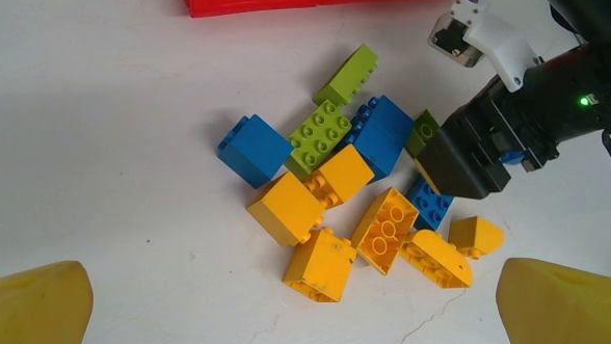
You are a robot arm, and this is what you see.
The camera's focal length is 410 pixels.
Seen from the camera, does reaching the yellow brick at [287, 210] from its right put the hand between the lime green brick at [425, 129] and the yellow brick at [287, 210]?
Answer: yes
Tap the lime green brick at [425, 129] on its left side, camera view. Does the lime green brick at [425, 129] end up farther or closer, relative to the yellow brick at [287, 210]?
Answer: farther
